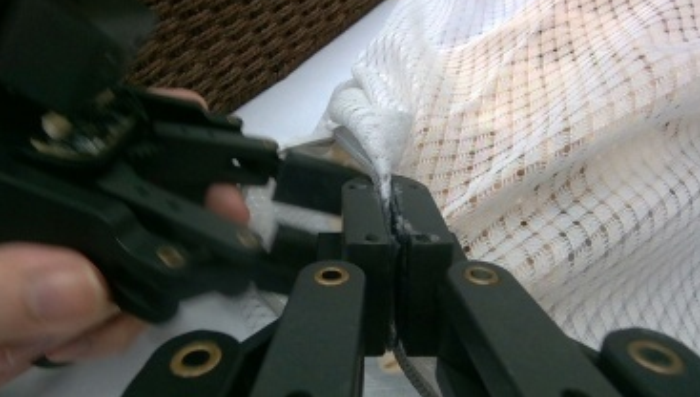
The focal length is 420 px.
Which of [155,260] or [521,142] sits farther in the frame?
[521,142]

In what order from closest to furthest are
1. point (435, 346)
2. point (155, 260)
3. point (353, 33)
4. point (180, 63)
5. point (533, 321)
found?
point (533, 321) → point (435, 346) → point (155, 260) → point (180, 63) → point (353, 33)

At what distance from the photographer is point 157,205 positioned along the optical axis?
11.8 centimetres

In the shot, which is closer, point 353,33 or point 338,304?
point 338,304

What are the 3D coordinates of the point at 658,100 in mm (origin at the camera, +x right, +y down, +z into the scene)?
(106, -34, 139)

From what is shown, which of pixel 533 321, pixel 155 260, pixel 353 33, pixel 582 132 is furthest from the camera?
pixel 353 33

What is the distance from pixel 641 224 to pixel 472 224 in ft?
0.191

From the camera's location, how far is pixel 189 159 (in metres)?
0.159

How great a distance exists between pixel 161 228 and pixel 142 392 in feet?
0.240

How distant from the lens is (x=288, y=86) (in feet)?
1.168

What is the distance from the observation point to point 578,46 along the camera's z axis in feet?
0.547

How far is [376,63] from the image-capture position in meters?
0.185

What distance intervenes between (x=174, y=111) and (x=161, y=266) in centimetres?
7.9

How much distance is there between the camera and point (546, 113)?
0.491 feet

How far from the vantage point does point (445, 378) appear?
0.075 meters

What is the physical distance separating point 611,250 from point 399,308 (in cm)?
9.3

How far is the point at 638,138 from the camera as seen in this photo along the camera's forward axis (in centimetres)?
15.4

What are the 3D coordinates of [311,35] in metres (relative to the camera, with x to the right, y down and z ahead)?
(-0.034, -0.149, 0.377)

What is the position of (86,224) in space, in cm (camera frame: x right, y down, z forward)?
(-6.7, 0.7, 10.6)

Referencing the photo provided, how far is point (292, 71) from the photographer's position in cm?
37.3

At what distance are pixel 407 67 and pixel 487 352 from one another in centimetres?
14.3

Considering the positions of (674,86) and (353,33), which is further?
(353,33)

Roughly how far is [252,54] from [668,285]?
0.310m
